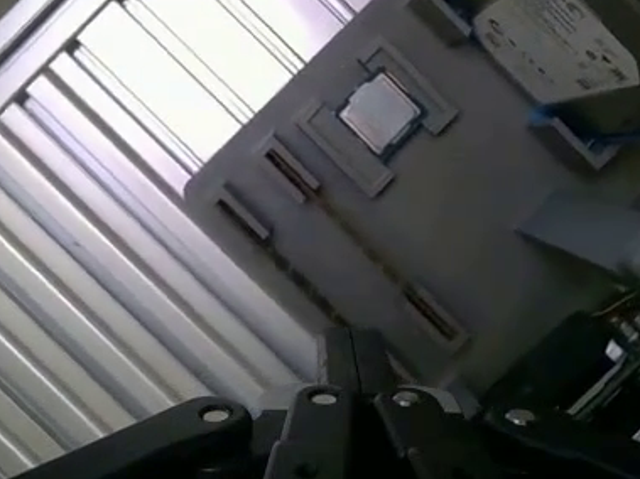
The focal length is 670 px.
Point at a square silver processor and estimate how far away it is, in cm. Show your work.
Location: (379, 112)
Edges: (357, 90), (402, 135)
Apparent size = √((402 − 357)² + (135 − 90)²) = 64 px
Actual size ≈ 3.3 cm
Distance from the camera = focal length × actual size ÷ apparent size = 670 × 3.3 ÷ 64 = 34.5 cm
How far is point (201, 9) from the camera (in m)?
0.365
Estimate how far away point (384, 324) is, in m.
0.359
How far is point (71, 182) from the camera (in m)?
0.365
